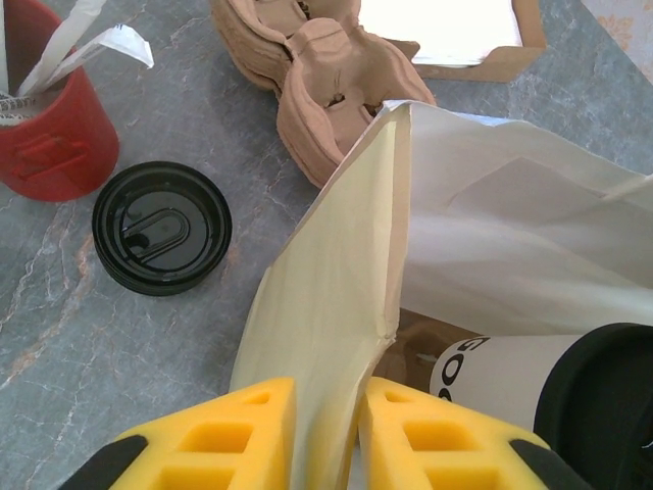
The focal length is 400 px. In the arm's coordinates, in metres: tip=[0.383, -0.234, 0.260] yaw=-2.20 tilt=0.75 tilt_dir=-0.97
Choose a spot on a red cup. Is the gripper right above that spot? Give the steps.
Red cup: at (46, 123)
Going straight down, the gripper lands at: (326, 394)
Gap right in the picture ≈ -0.120 m
Gap up in the picture ≈ 0.132 m
Picture right, in the arm's axes = (cos(yaw), sin(yaw)) = (cos(-2.20), sin(-2.20)) = (-0.589, -0.808)
Picture up, in the arm's axes = (-sin(yaw), cos(yaw)) = (0.808, -0.589)
Move = gap right · picture right + gap up · picture up = -0.120 · (-0.589, -0.808) + 0.132 · (0.808, -0.589) = (0.177, 0.019) m
New position = tip + move = (0.383, -0.234) + (0.177, 0.019) = (0.560, -0.215) m
Distance to move = √(0.177² + 0.019²) = 0.178 m
Lined up (within 0.02 m)? 0.178 ≥ 0.02, so no
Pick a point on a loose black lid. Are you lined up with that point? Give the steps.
Loose black lid: at (161, 227)
Going straight down, the gripper lands at: (326, 394)
Gap right in the picture ≈ -0.062 m
Gap up in the picture ≈ 0.094 m
Picture right, in the arm's axes = (cos(yaw), sin(yaw)) = (cos(-2.20), sin(-2.20)) = (-0.589, -0.808)
Picture up, in the arm's axes = (-sin(yaw), cos(yaw)) = (0.808, -0.589)
Move = gap right · picture right + gap up · picture up = -0.062 · (-0.589, -0.808) + 0.094 · (0.808, -0.589) = (0.112, -0.005) m
New position = tip + move = (0.383, -0.234) + (0.112, -0.005) = (0.495, -0.239) m
Distance to move = √(0.112² + (-0.005)²) = 0.112 m
Lined up (within 0.02 m)? 0.112 ≥ 0.02, so no
